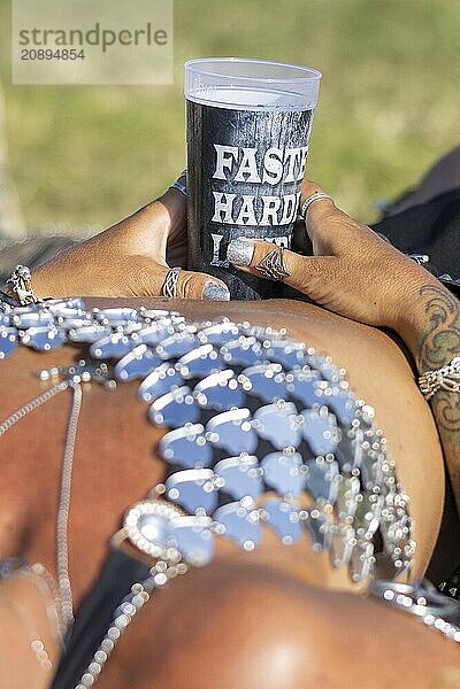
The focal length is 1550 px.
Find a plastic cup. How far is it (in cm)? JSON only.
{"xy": [244, 159], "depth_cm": 98.5}
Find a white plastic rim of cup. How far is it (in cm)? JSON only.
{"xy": [251, 84], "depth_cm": 101.6}
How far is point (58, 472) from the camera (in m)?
0.84
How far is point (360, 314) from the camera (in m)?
0.98
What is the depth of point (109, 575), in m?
0.80
